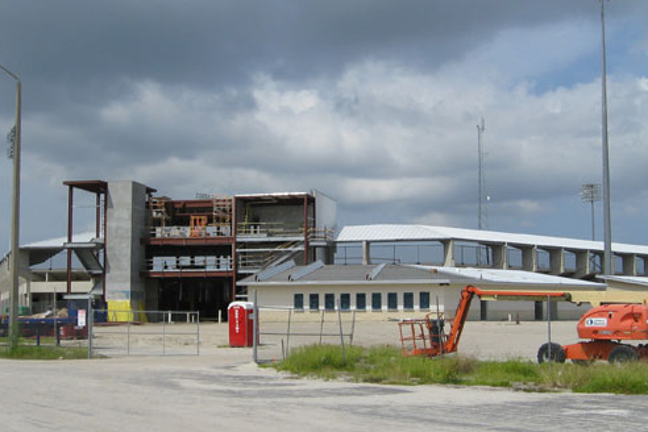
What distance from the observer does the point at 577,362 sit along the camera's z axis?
70.3 ft

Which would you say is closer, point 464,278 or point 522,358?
point 522,358

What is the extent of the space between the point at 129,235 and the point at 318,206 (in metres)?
16.8

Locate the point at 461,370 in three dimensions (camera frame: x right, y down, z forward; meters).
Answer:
(3.55, 4.00, 20.84)

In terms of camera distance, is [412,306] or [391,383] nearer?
[391,383]

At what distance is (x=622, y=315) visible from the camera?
72.5 feet

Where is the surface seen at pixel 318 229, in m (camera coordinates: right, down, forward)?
(-0.53, 1.24, 71.88)

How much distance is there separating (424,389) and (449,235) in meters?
54.5

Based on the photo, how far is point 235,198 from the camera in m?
71.2

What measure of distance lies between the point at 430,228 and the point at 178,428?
63.6m

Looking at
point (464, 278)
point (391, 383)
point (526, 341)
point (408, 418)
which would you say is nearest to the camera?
point (408, 418)

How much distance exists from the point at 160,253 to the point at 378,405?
63.9m

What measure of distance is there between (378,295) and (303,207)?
57.5 ft

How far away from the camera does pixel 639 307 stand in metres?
22.1

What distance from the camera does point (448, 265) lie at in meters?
70.8

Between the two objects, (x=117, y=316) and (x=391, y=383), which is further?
(x=117, y=316)

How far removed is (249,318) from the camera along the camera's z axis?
3582 centimetres

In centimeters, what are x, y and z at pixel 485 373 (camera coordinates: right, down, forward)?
(408, 399, 2045)

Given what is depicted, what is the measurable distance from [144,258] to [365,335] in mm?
35148

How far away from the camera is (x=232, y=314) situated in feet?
118

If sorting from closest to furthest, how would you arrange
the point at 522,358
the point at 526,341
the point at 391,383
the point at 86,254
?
the point at 391,383
the point at 522,358
the point at 526,341
the point at 86,254

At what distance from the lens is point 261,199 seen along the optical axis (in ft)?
237

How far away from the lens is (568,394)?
1776 cm
